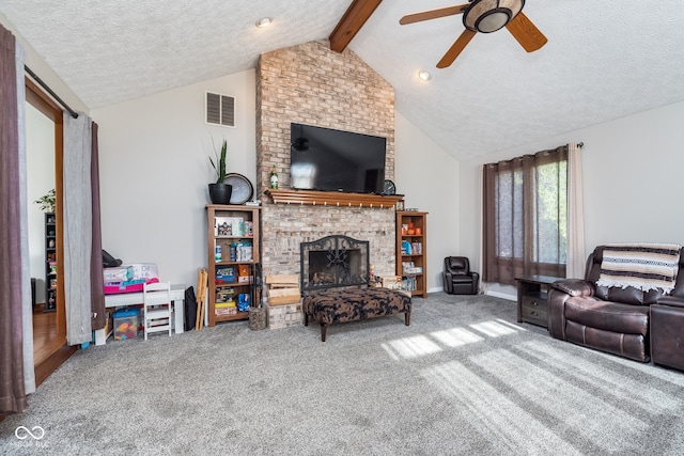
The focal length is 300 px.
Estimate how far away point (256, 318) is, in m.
3.58
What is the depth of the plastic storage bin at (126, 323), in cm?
329.3
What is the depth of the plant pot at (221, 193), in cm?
373.6
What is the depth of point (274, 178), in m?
3.92
